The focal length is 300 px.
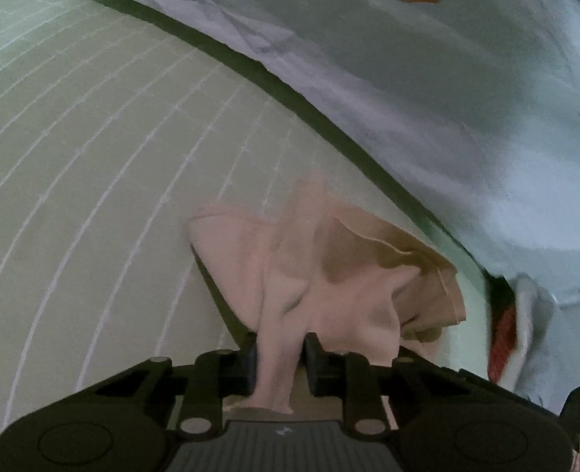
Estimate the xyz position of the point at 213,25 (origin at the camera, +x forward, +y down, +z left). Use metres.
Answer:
(0.291, -0.263, 0.089)

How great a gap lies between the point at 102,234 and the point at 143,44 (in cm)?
22.1

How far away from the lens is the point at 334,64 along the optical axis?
31.7 centimetres

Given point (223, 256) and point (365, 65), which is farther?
point (365, 65)

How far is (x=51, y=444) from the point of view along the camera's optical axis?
3.6 cm

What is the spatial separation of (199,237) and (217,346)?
0.220ft

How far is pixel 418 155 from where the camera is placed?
367 millimetres

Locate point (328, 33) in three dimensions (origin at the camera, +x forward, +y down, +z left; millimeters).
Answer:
(290, -239, -47)

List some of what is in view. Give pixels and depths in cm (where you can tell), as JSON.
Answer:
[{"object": "white grid", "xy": [86, 180], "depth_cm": 15.6}, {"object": "crumpled beige knit garment", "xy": [323, 283]}]

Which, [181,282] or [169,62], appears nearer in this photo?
[181,282]

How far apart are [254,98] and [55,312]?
0.883 ft

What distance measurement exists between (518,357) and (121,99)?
2.463 ft

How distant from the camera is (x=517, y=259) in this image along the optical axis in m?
0.410

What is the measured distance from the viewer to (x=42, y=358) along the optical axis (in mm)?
102

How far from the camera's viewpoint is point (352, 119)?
0.356 meters

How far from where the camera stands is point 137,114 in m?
0.199

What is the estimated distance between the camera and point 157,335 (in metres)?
0.148

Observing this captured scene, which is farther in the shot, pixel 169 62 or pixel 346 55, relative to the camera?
pixel 346 55
